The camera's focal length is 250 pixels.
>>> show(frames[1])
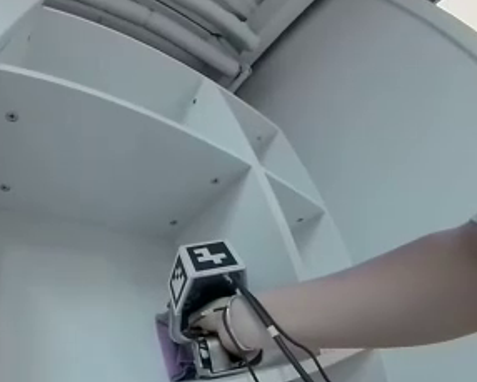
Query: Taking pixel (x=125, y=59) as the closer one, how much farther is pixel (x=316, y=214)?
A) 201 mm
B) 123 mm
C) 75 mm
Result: B
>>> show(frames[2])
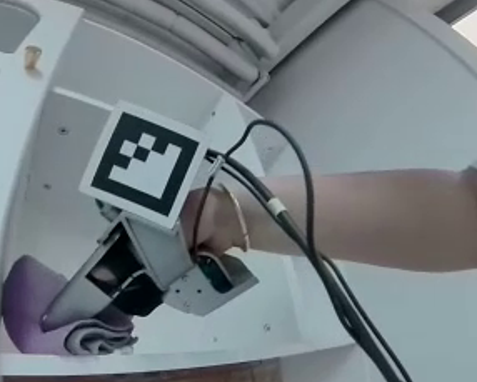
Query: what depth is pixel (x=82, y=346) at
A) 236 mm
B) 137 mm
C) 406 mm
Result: B
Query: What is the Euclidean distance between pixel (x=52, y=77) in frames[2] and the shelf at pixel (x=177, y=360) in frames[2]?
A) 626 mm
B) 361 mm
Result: B
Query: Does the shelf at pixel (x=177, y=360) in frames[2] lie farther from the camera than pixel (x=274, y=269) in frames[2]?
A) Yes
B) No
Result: B
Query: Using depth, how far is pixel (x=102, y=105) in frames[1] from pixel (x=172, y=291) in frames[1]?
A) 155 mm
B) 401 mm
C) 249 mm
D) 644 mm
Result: C
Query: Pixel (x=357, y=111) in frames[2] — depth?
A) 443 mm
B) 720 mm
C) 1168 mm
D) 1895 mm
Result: C
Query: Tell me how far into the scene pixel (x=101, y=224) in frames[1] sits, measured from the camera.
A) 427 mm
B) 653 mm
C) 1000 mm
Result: A
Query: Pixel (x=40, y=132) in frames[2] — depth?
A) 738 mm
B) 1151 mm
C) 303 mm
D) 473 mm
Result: C
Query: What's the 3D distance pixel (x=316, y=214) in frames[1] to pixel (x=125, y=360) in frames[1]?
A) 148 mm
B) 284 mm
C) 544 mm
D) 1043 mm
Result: C
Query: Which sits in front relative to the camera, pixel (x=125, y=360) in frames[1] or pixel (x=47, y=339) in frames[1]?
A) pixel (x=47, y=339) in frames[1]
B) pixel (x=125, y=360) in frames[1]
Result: A
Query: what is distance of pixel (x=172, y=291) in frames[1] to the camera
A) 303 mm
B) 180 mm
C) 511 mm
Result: A
